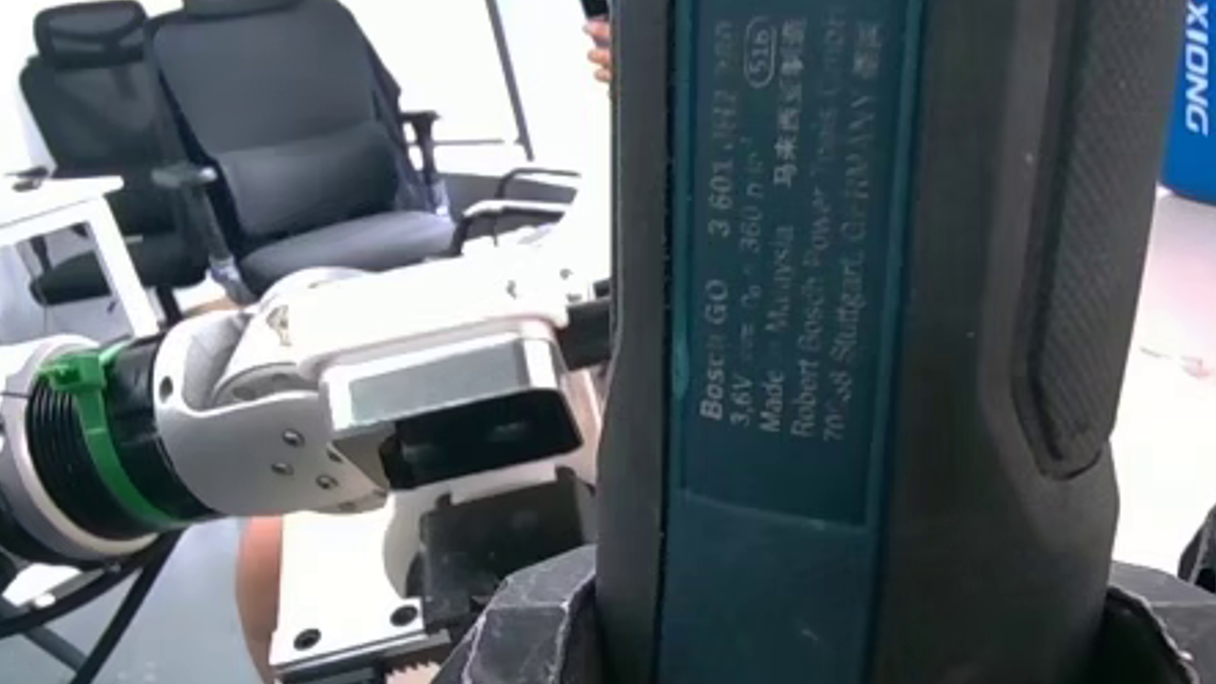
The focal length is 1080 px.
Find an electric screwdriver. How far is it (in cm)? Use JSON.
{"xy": [896, 26], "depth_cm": 5.6}
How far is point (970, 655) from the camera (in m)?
0.068
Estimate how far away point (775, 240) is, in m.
0.061
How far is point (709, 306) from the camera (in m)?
0.063
